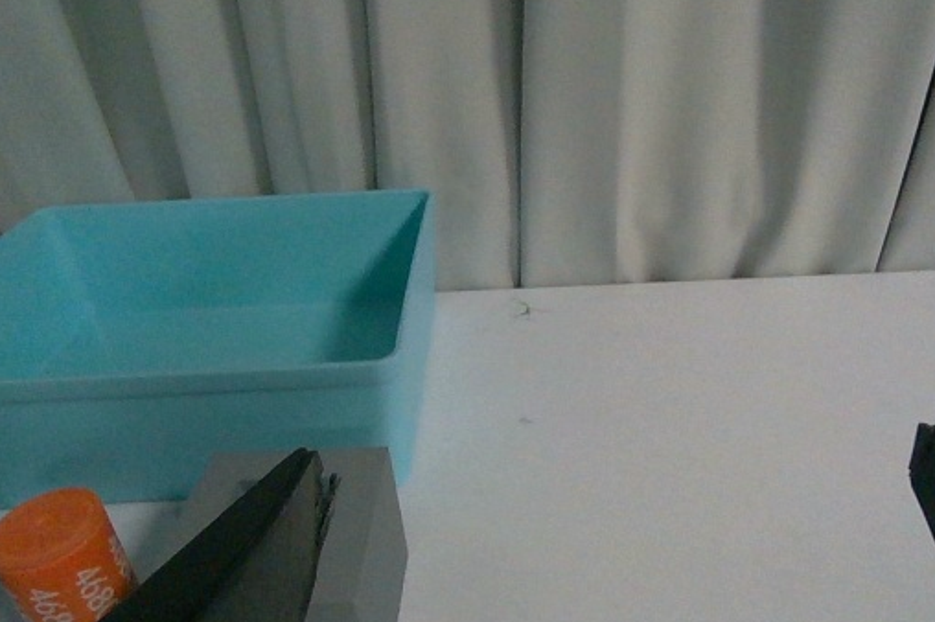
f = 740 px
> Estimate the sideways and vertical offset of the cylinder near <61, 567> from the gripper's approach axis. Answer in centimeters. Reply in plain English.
In the gripper frame, pointing the fingers straight at the cylinder near <61, 567> calls for a shift of 21.4 cm left and 19.5 cm down.
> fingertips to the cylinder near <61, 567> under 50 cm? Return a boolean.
True
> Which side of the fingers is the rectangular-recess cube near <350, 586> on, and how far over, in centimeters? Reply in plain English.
The TCP must translate sideways to align with the rectangular-recess cube near <350, 586>, by 8.1 cm left.
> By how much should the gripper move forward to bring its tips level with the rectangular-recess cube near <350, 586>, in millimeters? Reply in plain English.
Along the gripper's pointing direction, the rectangular-recess cube near <350, 586> lies ahead of the fingertips by 120 mm.
